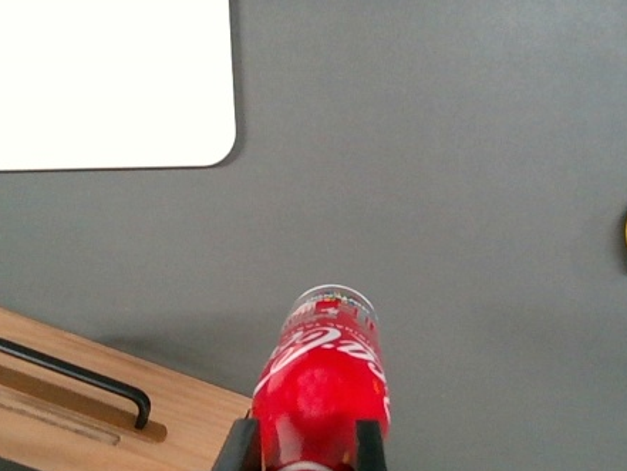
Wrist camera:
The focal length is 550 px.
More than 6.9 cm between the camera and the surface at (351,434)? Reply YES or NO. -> YES.
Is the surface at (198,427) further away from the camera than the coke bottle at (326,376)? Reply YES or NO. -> YES.
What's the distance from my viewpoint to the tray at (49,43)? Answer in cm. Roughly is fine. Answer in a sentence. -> Seen from the camera, the tray at (49,43) lies at a depth of 56 cm.
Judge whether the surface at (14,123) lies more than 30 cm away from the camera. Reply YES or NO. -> YES.
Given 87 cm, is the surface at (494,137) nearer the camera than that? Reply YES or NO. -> YES.
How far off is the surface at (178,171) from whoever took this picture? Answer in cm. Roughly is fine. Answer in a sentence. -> The surface at (178,171) sits 58 cm from the camera.
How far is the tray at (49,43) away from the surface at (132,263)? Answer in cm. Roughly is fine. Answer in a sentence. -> The direct distance between the tray at (49,43) and the surface at (132,263) works out to 24 cm.
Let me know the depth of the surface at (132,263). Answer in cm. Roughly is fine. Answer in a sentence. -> From the lens, the surface at (132,263) is about 60 cm away.
